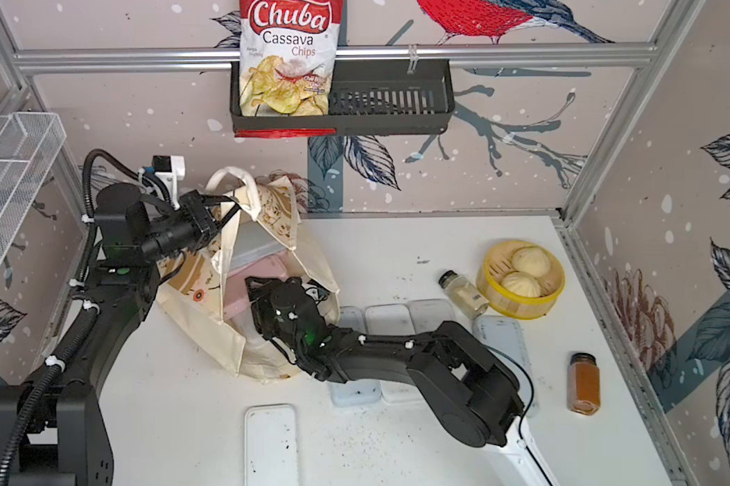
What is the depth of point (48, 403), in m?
0.477
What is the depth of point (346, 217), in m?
1.276
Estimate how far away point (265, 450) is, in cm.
84.6
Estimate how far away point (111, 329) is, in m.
0.565
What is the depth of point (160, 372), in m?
0.968
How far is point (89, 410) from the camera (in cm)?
45.5
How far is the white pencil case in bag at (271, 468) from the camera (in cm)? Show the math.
Endpoints: (244, 469), (298, 467)
Physical size ≈ 8.9 cm
Apparent size = √((298 − 244)² + (469 − 467)²) = 54 px
Focal length ≈ 500 px
Depth = focal length × physical size / apparent size = 500 × 8.9 / 54 = 82.4 cm
